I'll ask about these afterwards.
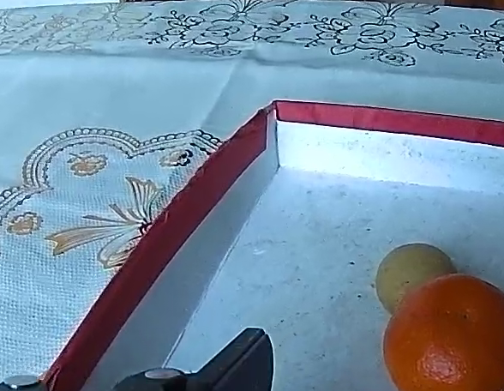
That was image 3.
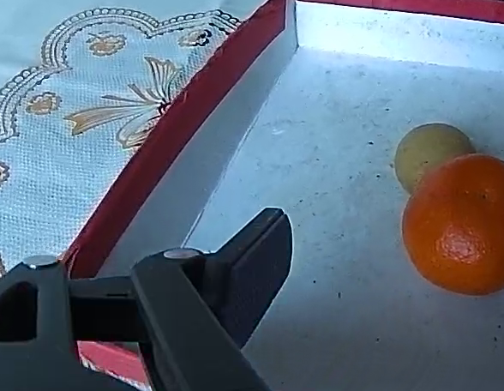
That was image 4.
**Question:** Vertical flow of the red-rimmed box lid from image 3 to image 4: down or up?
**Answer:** up

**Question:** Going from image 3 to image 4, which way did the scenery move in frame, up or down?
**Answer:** up

